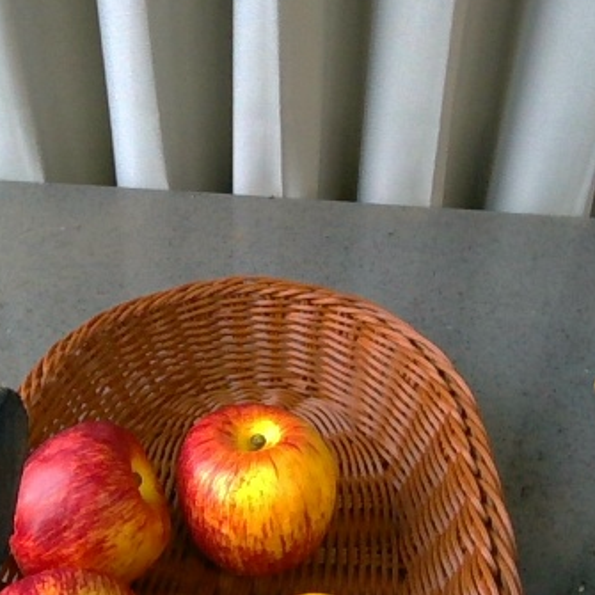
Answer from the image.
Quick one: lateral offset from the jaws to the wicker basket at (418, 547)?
My estimate is 7.2 centimetres right.
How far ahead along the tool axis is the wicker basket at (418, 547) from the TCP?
About 13.7 centimetres.
